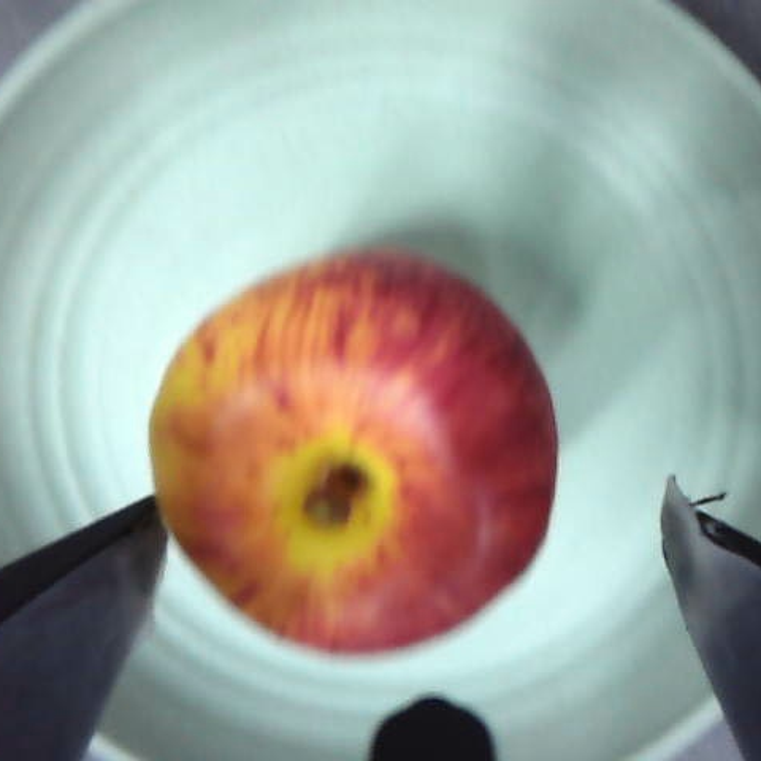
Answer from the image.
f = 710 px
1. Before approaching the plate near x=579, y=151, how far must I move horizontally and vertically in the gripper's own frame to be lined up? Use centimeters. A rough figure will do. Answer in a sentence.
It's 4 centimetres to the right and 6 centimetres up in the gripper's frame.
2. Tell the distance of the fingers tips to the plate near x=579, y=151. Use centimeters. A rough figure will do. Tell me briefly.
About 9 centimetres.
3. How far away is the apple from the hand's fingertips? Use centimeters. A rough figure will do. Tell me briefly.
4 centimetres.
